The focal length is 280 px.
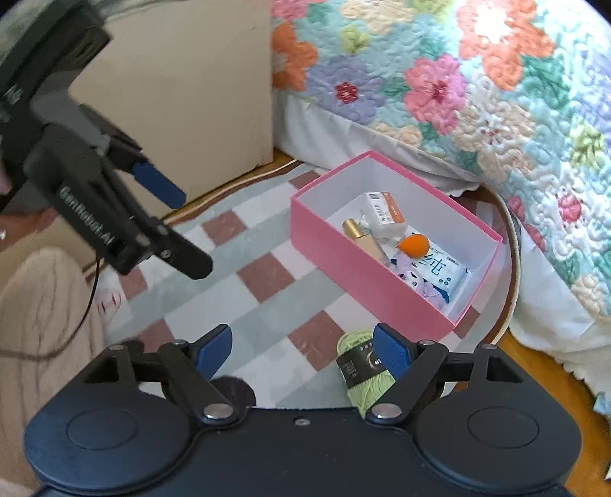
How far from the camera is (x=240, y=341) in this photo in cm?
37.2

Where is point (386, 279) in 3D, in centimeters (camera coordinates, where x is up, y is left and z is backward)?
(-1.8, -10.1, -32.9)

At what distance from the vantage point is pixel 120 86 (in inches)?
10.78

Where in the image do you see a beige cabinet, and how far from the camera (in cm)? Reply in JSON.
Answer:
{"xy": [183, 95], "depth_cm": 35.8}

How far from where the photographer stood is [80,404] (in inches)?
1.85

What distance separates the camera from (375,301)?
377 millimetres

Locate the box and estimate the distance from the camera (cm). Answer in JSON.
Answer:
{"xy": [366, 283], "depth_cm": 36.8}

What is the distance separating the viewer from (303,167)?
58.8 centimetres

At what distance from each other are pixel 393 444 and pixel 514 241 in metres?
0.442

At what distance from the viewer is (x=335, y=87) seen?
1.531 ft

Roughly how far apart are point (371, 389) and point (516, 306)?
0.294m

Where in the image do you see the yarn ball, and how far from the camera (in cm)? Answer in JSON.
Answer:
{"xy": [363, 376], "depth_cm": 29.3}

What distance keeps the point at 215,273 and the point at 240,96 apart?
12.20 inches

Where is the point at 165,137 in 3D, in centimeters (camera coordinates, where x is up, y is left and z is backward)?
(20.4, 22.1, -38.8)

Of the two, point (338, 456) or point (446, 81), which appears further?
point (446, 81)

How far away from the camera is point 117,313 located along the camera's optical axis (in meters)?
0.378

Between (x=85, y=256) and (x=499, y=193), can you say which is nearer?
(x=499, y=193)

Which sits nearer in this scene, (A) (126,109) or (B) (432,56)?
(A) (126,109)

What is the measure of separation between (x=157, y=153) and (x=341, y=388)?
0.451m

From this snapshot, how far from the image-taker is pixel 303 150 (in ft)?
1.895
